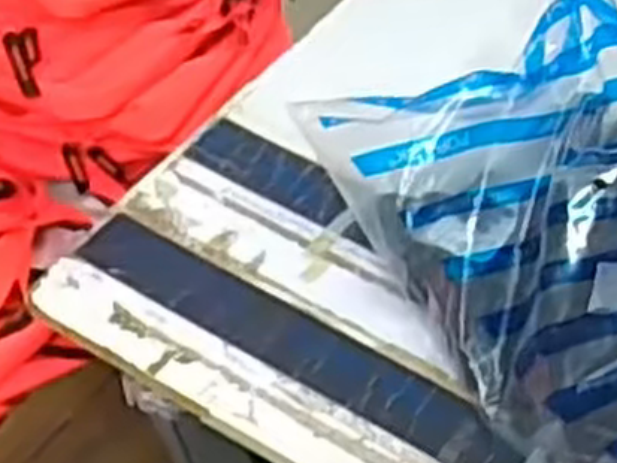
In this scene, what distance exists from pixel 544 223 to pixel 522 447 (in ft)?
0.386

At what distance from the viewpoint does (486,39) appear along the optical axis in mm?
789

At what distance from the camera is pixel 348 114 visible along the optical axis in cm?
63.1

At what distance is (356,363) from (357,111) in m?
0.139

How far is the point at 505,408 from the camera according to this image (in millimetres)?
570

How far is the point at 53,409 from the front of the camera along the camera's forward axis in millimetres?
984

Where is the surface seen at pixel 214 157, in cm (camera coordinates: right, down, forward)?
(-5.6, -4.5, 74.0)

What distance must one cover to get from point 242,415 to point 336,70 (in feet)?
0.888

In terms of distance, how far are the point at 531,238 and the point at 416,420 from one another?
11.4 centimetres

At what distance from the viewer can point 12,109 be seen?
0.887 meters

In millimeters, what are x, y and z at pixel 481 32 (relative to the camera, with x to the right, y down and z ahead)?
(122, -140, 792)

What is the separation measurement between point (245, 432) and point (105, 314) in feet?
0.383

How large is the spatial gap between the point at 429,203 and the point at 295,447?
0.481 feet

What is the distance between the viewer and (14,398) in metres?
0.912

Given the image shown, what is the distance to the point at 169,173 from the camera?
0.732 meters

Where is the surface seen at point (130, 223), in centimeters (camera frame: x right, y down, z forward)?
(-10.2, -0.4, 70.7)

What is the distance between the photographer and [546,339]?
0.547 meters

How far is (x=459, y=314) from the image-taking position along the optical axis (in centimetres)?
58.3
